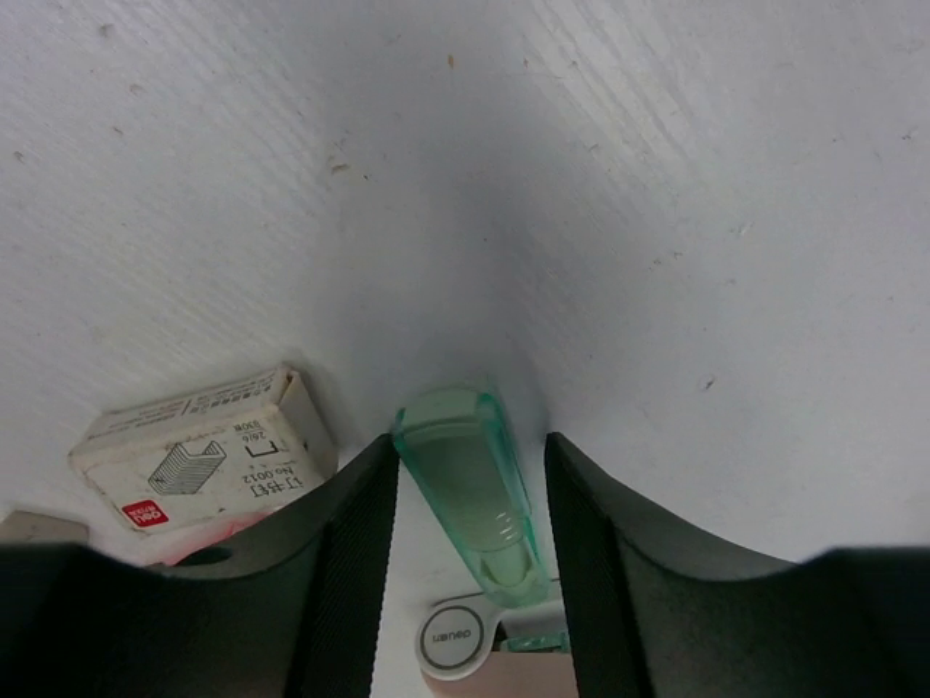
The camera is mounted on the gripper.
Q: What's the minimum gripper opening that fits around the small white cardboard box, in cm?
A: around 3.0 cm
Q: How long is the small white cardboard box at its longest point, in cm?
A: around 5.4 cm
